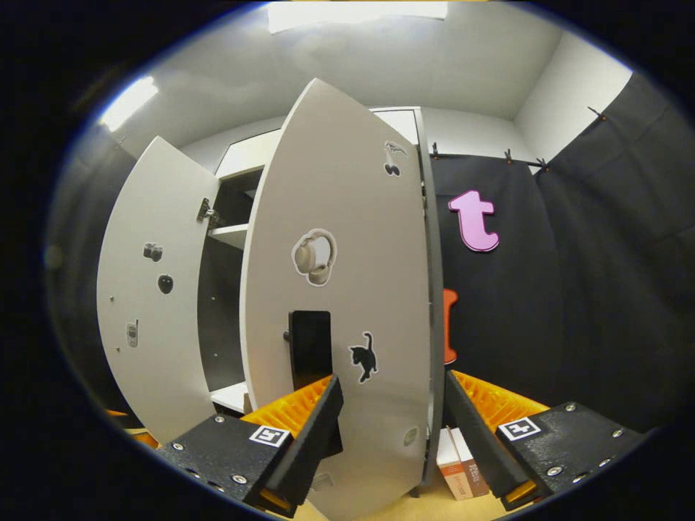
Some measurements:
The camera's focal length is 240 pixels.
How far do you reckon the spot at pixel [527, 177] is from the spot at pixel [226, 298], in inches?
About 50.7 inches.
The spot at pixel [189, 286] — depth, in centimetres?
43.3 centimetres from the camera.
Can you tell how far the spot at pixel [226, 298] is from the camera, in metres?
0.565 metres or so.
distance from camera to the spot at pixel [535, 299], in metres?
Somewhere near 0.610 metres.
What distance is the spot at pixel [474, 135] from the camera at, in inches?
Looks like 57.3 inches.
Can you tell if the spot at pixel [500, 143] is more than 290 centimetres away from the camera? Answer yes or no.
No
